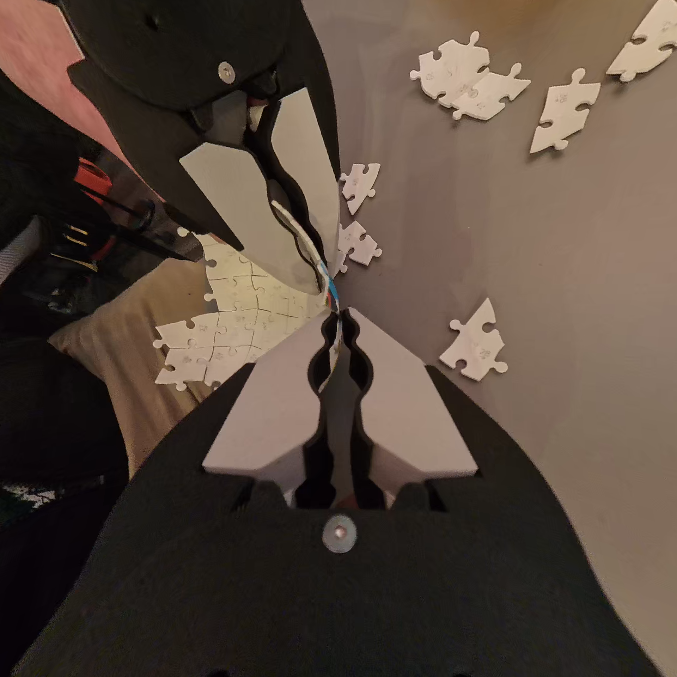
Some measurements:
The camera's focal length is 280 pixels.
**Question:** Which is closer: the surface at (449,441), the desk near (549,256)? Reply in plain English.
**Answer:** That's the surface at (449,441).

**Question:** What's the range from the camera to the surface at (189,221)? Reply in plain English.
**Answer:** It's about 13.6 cm away.

**Question:** How far away from the viewer does the surface at (639,360) sit? Reply in plain English.
**Answer:** The surface at (639,360) sits about 12.3 cm away.

**Question:** How far off is the surface at (261,207) from whoever took this picture? Reply in plain English.
**Answer:** Roughly 13.0 cm.

**Question:** For this photo, is the surface at (300,193) or the surface at (569,571) closer to the camera? Reply in plain English.
**Answer:** Should be the surface at (569,571).

**Question:** how far away is the surface at (210,376) from the camera in this shot
Reply in plain English.
**Answer:** That's 19.0 cm.

